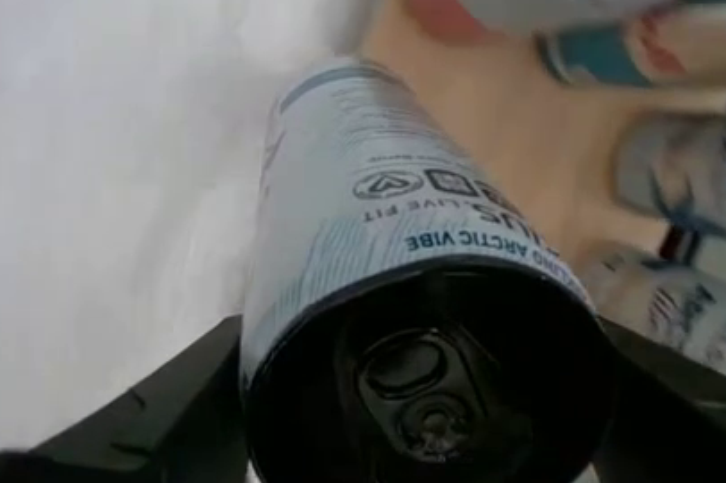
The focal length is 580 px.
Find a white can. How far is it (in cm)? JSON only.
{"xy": [413, 290], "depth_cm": 8.4}
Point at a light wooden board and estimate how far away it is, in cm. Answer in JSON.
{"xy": [540, 129], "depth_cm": 29.0}
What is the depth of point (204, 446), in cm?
8.1
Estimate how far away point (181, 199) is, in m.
0.305
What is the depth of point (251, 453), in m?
0.083
